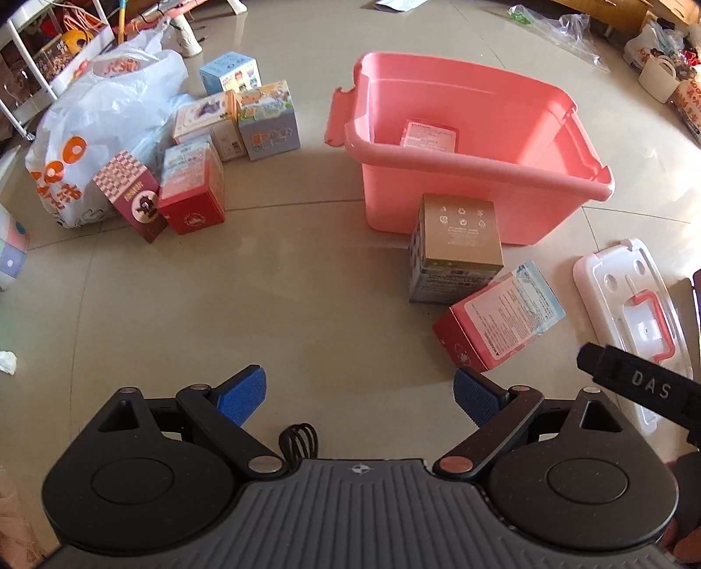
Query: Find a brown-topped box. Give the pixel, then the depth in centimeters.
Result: column 458, row 247, 26.2 cm
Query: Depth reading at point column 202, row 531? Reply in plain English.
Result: The camera's distance to point column 202, row 531 comes out to 3.9 cm.
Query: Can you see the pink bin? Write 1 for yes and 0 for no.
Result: 1
